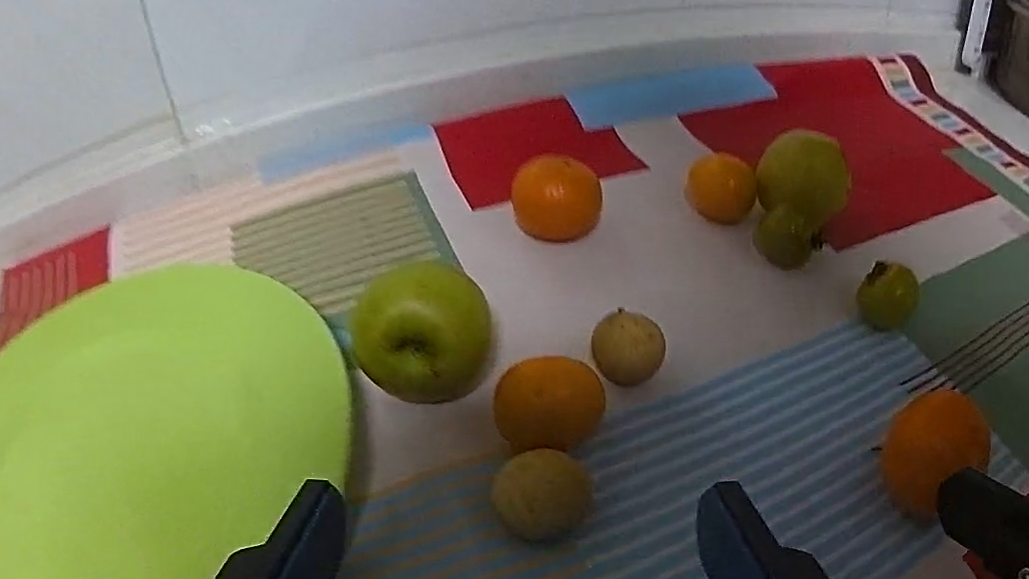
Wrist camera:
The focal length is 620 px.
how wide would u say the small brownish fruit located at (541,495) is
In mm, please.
28mm, roughly.
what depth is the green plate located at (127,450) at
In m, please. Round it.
About 0.20m.
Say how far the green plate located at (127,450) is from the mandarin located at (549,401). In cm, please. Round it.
I get 16cm.
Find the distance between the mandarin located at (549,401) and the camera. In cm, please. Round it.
Around 19cm.
